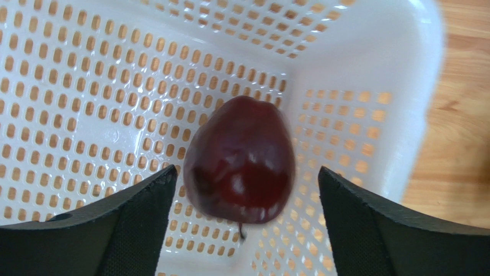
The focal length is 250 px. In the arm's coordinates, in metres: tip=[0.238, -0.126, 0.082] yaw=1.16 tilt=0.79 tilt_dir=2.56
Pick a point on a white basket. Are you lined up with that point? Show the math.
White basket: pixel (86, 86)
Spot straight below the gripper: (247, 172)
Error right in the image ≈ -0.114 m
Error up in the image ≈ 0.055 m
Image right, in the arm's axes = (cos(yaw), sin(yaw)) = (cos(1.16), sin(1.16)) = (0.399, 0.917)
Image up, in the arm's axes = (-sin(yaw), cos(yaw)) = (-0.917, 0.399)
Move = error right × image right + error up × image up = -0.114 × (0.399, 0.917) + 0.055 × (-0.917, 0.399) = (-0.096, -0.083) m
Goal = tip + move = (0.238, -0.126) + (-0.096, -0.083) = (0.142, -0.209) m
Length of the move = √((-0.096)² + (-0.083)²) = 0.127 m
Lined up (within 0.02 m)? 0.127 ≥ 0.02, so no
